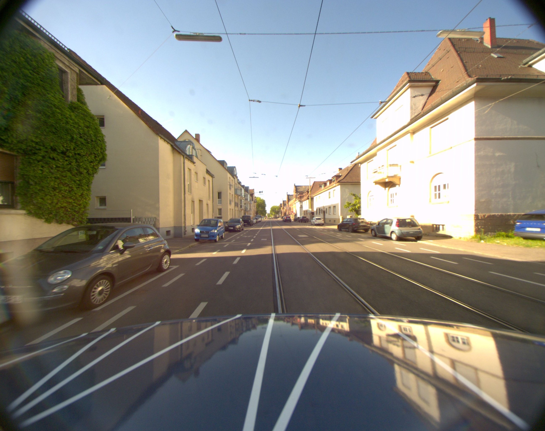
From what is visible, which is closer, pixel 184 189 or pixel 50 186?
pixel 50 186

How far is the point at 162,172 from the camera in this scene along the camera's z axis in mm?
13329

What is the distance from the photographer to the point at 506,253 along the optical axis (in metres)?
8.48

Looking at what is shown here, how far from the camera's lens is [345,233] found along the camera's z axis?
18.9 metres

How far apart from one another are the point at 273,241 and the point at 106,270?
31.1ft

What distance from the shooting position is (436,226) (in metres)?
13.1

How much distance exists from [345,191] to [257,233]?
62.0 ft

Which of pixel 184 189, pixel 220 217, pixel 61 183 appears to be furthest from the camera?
pixel 220 217

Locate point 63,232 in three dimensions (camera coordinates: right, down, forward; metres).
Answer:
(-7.17, 0.50, 6.54)

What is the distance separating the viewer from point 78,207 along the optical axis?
680cm

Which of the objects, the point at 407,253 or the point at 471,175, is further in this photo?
the point at 471,175

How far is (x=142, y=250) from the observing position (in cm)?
492

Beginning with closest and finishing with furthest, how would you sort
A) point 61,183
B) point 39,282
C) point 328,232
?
1. point 39,282
2. point 61,183
3. point 328,232

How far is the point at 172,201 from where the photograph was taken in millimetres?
14611

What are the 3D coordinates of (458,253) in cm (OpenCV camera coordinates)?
(888, 169, 917)

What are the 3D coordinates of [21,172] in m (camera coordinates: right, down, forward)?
(-7.04, -1.25, 5.35)

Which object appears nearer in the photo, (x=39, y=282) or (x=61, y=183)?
(x=39, y=282)

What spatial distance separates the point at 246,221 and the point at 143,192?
801 inches

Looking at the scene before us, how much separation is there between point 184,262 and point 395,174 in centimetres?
1724

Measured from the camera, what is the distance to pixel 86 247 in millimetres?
4793

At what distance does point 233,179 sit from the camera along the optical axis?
117 feet

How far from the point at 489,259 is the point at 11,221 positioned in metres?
16.3

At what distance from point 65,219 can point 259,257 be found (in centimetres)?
686
